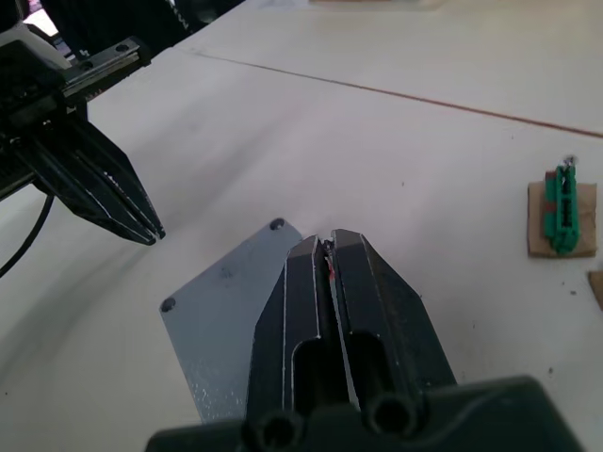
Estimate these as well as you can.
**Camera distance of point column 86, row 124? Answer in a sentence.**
It's 0.151 meters away.

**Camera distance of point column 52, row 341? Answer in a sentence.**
It's 0.213 meters away.

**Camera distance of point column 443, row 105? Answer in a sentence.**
It's 0.271 meters away.

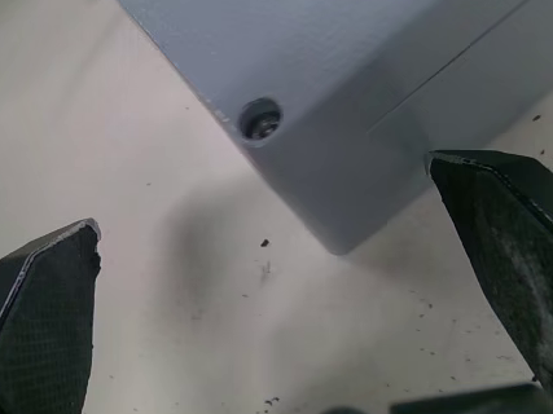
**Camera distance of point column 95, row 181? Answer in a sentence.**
It's 0.143 meters away.

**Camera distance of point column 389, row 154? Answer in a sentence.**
It's 0.093 meters away.

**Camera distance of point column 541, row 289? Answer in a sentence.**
It's 0.075 meters away.

